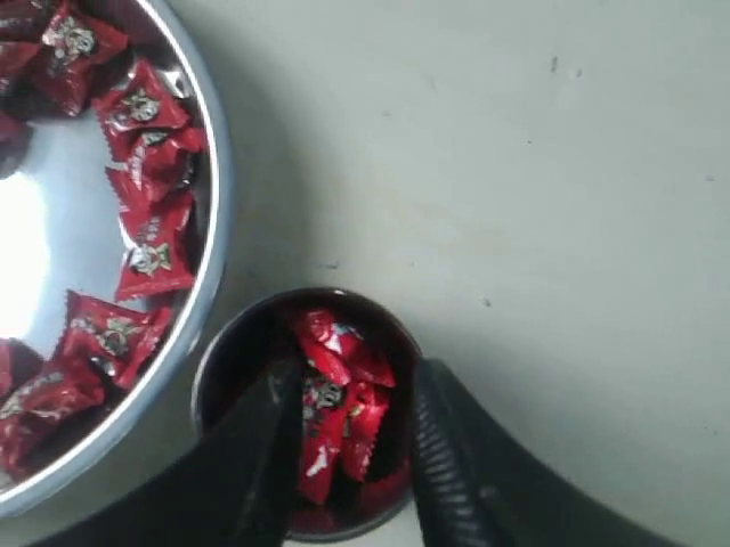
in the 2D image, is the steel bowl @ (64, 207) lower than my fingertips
no

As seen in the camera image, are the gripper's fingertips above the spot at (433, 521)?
yes

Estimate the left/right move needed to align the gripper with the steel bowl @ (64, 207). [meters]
left 0.12

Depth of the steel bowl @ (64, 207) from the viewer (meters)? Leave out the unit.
0.23

